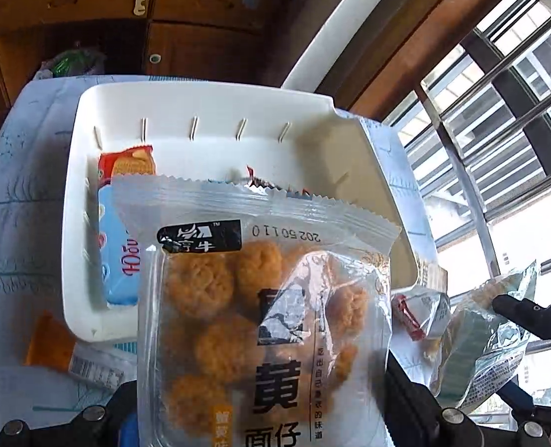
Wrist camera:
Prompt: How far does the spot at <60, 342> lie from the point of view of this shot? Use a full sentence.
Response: The camera sees the spot at <60, 342> at a depth of 20.0 cm.

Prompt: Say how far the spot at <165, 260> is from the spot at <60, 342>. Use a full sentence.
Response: Measured in 3D, the distance from the spot at <165, 260> to the spot at <60, 342> is 21.0 cm.

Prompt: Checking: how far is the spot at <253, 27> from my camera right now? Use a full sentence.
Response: The spot at <253, 27> is at a depth of 73.6 cm.

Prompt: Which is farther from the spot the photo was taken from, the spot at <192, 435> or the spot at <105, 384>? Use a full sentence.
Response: In this photo, of the spot at <192, 435> and the spot at <105, 384>, the more distant one is the spot at <105, 384>.

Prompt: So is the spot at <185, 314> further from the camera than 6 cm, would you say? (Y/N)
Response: Y.

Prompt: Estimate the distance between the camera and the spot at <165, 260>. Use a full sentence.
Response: The range from the camera to the spot at <165, 260> is 8.4 cm.

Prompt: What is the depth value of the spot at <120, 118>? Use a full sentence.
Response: Seen from the camera, the spot at <120, 118> lies at a depth of 30.1 cm.

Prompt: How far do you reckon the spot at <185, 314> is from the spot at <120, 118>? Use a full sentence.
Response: The 3D distance between the spot at <185, 314> and the spot at <120, 118> comes to 30.3 cm.

